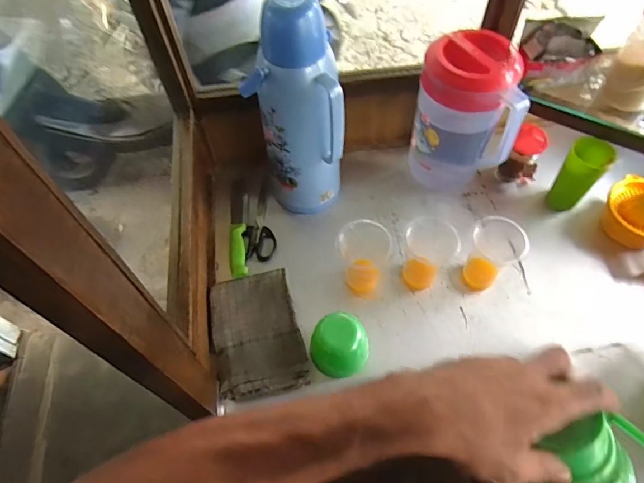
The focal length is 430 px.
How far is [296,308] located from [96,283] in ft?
1.45

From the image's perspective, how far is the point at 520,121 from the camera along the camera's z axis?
0.69 m

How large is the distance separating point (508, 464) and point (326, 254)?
0.55m

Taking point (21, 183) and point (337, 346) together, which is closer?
point (21, 183)

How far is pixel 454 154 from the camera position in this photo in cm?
84.1

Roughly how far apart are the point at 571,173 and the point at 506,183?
0.435 feet

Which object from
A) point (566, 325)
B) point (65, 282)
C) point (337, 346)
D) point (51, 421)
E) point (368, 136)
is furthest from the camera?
point (51, 421)

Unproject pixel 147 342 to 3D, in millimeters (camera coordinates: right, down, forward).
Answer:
(-166, 97, 410)

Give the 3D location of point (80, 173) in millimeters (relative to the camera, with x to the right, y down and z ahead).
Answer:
(-1153, -322, 2101)

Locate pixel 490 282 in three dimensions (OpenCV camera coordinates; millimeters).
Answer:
(301, 74, 756)

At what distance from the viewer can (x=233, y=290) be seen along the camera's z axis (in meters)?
0.76

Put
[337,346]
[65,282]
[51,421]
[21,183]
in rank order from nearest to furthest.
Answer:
1. [21,183]
2. [65,282]
3. [337,346]
4. [51,421]

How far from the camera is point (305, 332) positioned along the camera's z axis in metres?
0.71

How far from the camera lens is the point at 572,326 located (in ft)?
2.38

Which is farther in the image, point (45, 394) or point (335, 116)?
point (45, 394)

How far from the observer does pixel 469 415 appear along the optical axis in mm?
274

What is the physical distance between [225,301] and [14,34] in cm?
169.8

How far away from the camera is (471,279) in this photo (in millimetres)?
738

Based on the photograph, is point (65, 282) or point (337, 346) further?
point (337, 346)

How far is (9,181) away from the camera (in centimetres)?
24.6

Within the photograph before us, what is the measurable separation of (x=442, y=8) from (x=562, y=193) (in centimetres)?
215.3

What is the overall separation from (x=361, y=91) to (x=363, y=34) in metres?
1.88

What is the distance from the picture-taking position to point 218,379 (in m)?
0.69
